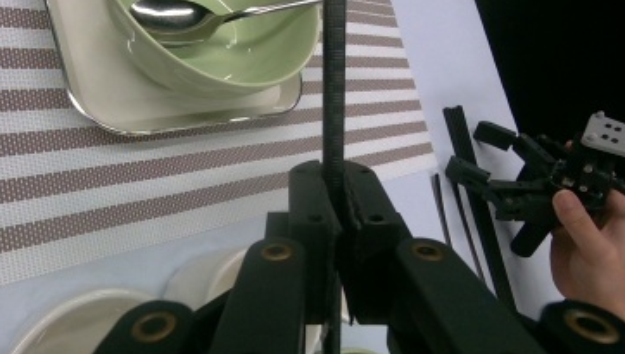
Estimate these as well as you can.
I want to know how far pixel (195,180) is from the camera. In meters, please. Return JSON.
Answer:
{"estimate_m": 0.229}
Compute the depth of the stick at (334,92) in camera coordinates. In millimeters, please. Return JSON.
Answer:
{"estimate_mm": 91}
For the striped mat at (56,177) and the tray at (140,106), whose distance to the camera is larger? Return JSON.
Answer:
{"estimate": "tray"}
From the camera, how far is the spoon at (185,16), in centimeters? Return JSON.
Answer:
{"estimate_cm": 20.8}
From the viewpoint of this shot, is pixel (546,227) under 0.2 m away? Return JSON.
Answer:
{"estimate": false}
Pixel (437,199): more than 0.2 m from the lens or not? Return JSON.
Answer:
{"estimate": true}
